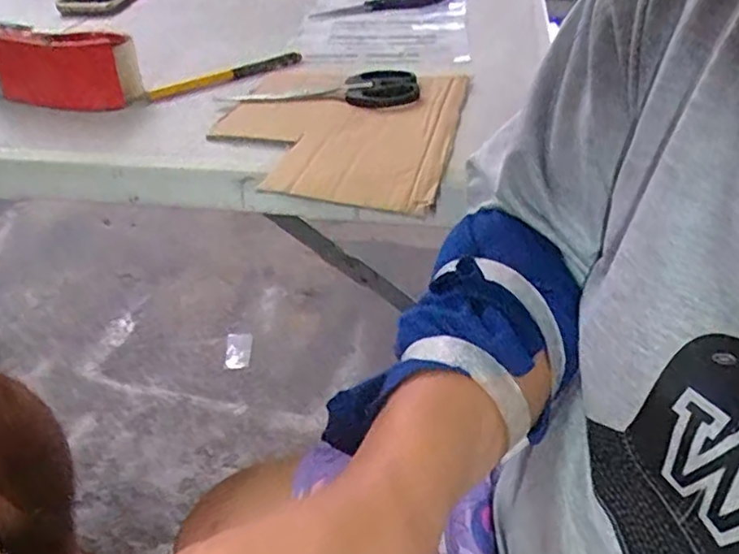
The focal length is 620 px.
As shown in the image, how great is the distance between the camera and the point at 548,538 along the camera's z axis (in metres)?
0.311

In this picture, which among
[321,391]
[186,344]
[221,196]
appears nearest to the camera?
[221,196]

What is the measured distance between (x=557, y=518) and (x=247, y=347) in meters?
1.238

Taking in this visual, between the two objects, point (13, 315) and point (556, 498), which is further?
point (13, 315)

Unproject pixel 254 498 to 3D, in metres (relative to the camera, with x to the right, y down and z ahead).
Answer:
(-0.099, 0.189, 0.530)

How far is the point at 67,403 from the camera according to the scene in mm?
1337

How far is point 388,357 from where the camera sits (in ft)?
4.913

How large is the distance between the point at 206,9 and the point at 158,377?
31.78 inches

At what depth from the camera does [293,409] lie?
1.333 metres

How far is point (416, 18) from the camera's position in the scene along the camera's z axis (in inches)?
31.23

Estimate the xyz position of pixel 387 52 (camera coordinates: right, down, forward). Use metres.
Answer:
(0.020, -0.249, 0.687)

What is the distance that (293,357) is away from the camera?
4.818 feet

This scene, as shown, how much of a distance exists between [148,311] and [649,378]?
5.038ft

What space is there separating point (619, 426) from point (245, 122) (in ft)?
1.264

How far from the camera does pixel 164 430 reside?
1283mm

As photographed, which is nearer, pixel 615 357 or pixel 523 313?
pixel 615 357

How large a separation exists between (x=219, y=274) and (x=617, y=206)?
62.57 inches

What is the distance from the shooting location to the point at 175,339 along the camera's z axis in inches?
61.04

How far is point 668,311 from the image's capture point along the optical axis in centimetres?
23.9

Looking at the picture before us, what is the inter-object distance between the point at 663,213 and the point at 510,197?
0.109 metres

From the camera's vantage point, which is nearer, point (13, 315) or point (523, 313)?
point (523, 313)

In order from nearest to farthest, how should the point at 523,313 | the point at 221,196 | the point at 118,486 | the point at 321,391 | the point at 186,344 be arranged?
1. the point at 523,313
2. the point at 221,196
3. the point at 118,486
4. the point at 321,391
5. the point at 186,344

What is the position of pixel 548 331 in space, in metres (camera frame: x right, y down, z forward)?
(0.090, 0.028, 0.312)
